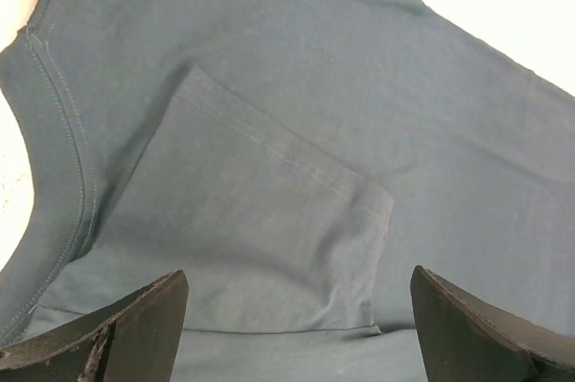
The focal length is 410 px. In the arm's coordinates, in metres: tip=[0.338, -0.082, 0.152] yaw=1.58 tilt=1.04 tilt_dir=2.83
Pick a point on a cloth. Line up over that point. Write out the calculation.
Cloth: pixel (229, 132)
Spot straight below the gripper: (200, 273)
Offset right in the image ≈ 0.017 m
Offset up in the image ≈ 0.097 m
Image right, in the arm's axes = (cos(yaw), sin(yaw)) = (cos(1.58), sin(1.58)) = (-0.009, 1.000)
Image up, in the arm's axes = (-sin(yaw), cos(yaw)) = (-1.000, -0.009)
Move = offset right · image right + offset up · image up = 0.017 · (-0.009, 1.000) + 0.097 · (-1.000, -0.009) = (-0.097, 0.016) m
Target = tip + move = (0.338, -0.082) + (-0.097, 0.016) = (0.241, -0.066) m
Distance to move = √((-0.097)² + 0.016²) = 0.098 m
Lined up before the move (within 0.02 m)? 0.098 ≥ 0.02, so no
